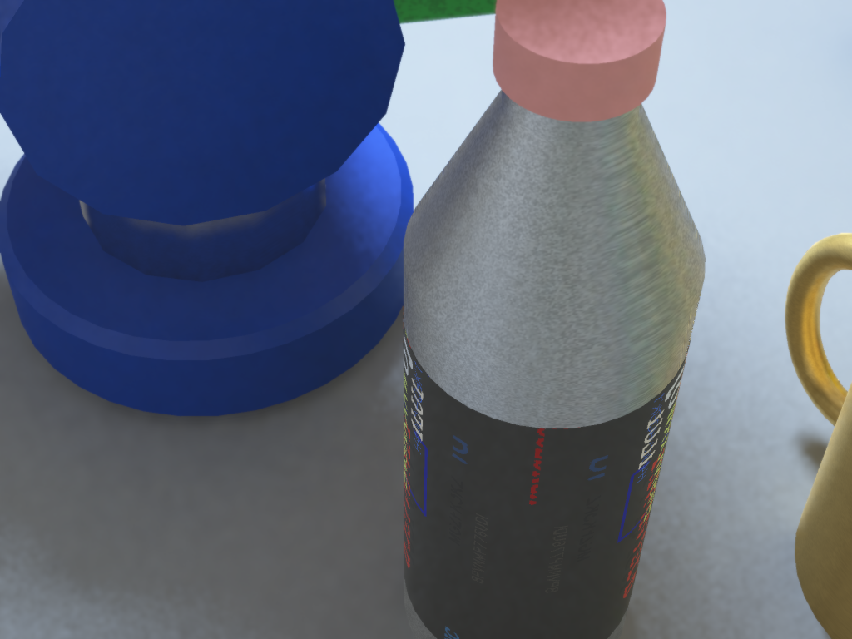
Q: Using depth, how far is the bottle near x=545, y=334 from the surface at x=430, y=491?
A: ~71 millimetres
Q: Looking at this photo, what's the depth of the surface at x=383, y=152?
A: ~474 millimetres
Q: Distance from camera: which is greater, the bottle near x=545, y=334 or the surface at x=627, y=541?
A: the surface at x=627, y=541
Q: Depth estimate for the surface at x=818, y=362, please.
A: ~421 millimetres
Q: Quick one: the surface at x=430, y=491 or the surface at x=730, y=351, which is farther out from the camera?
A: the surface at x=730, y=351
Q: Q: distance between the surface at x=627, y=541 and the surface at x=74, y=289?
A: ~188 millimetres
